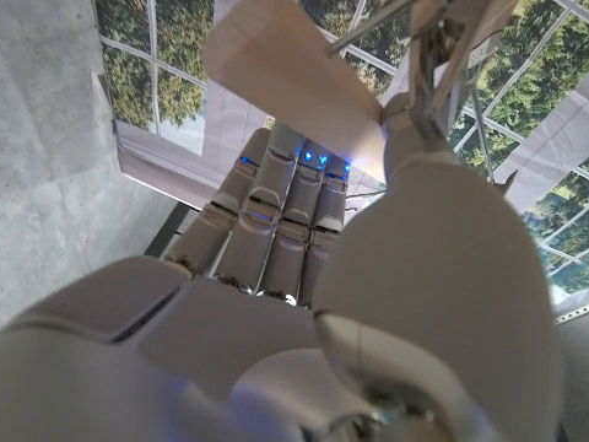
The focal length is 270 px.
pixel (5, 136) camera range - 550 mm
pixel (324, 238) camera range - 119 mm
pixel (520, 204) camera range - 695 mm
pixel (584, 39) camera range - 473 mm
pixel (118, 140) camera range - 760 mm
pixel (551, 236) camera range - 741 mm
